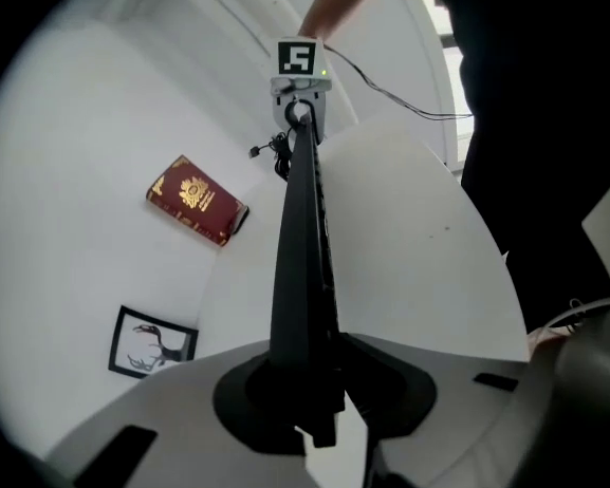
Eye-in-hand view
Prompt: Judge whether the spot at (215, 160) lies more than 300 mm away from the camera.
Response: yep

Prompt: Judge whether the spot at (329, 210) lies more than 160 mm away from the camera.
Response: yep

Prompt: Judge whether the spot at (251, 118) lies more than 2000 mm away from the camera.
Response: nope

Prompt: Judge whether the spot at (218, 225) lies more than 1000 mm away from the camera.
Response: nope

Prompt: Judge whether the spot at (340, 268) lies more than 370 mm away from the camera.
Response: nope

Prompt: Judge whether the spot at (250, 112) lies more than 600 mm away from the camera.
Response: yep

